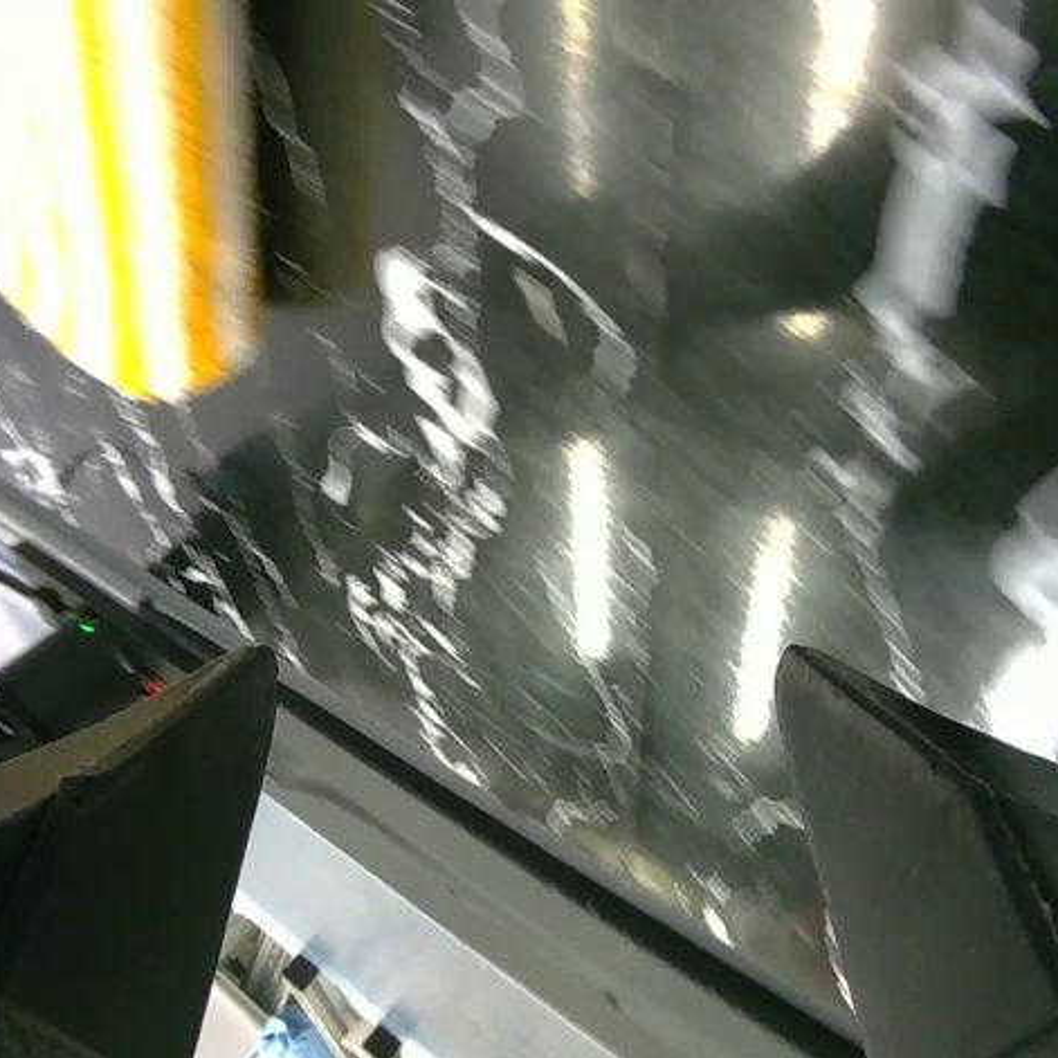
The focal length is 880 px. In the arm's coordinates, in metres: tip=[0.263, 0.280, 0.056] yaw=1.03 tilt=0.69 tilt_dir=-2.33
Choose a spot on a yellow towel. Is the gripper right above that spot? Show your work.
Yellow towel: at (68, 135)
Going straight down, the gripper lands at: (671, 522)
Offset right in the picture ≈ -0.126 m
Offset up in the picture ≈ 0.060 m
Picture right, in the arm's axes = (cos(yaw), sin(yaw)) = (cos(1.03), sin(1.03)) = (0.515, 0.857)
Picture up, in the arm's axes = (-sin(yaw), cos(yaw)) = (-0.857, 0.515)
Move = offset right × picture right + offset up × picture up = -0.126 × (0.515, 0.857) + 0.060 × (-0.857, 0.515) = (-0.116, -0.077) m
Goal = tip + move = (0.263, 0.280) + (-0.116, -0.077) = (0.147, 0.203) m
Length of the move = √((-0.116)² + (-0.077)²) = 0.139 m
Lined up (within 0.02 m)? 0.139 ≥ 0.02, so no
